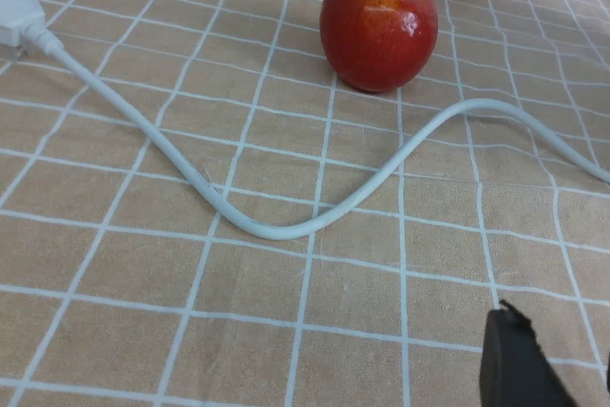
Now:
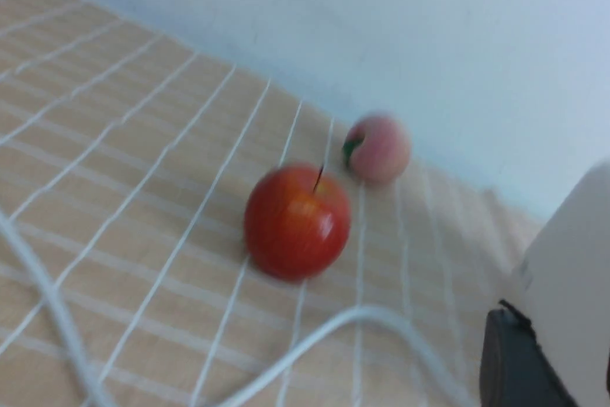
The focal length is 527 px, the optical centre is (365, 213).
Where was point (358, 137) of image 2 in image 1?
out of view
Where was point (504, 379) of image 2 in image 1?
on the gripper
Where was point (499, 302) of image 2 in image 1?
out of view
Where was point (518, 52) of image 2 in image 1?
out of view
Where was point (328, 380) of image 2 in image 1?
[445, 171]
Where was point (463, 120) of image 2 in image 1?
out of view
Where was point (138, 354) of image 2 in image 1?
[252, 173]
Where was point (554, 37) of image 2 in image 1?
out of view
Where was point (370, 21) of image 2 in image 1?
out of view
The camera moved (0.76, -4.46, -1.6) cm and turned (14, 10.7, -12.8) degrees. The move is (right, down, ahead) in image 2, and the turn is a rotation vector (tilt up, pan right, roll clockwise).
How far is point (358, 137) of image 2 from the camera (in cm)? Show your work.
Match in image 1: out of view, so can't triangulate
Depth ≈ 51.7 cm
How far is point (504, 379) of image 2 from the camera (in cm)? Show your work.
Match in image 1: it moves with the camera, so can't triangulate
Depth ≈ 8.9 cm
